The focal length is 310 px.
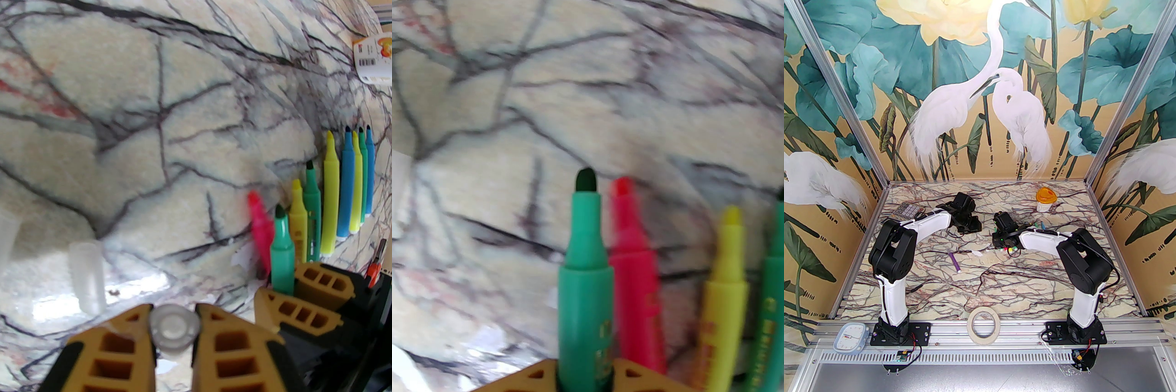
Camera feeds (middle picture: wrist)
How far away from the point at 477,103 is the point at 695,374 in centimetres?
14.2

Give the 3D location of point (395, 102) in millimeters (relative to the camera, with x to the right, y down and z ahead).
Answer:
(-106, -52, 139)

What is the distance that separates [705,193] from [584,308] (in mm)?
63

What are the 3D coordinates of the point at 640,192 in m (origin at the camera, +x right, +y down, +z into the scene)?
(0.019, -0.001, 0.111)

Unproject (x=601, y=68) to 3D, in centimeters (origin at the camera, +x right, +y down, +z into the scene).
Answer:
(0.6, -5.3, 12.0)

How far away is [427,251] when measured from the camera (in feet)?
0.403

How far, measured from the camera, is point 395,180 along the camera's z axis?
5.17 inches

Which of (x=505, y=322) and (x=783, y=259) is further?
(x=505, y=322)

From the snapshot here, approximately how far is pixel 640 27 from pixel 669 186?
2.83 inches

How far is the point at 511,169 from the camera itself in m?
0.120

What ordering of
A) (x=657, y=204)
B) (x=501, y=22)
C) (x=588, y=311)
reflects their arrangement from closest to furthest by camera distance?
(x=588, y=311), (x=657, y=204), (x=501, y=22)

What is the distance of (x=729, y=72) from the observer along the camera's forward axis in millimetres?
110

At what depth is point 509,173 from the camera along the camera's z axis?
120 mm

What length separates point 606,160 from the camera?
0.114m

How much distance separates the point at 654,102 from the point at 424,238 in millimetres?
115

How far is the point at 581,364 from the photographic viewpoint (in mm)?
68

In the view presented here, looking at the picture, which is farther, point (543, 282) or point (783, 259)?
point (543, 282)

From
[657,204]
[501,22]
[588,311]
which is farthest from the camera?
[501,22]

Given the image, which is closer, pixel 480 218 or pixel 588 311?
pixel 588 311

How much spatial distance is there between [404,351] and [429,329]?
2.7cm

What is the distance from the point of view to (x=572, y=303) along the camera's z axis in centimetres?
7.2

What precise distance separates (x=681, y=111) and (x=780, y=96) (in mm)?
47

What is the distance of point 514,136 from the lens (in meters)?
0.122
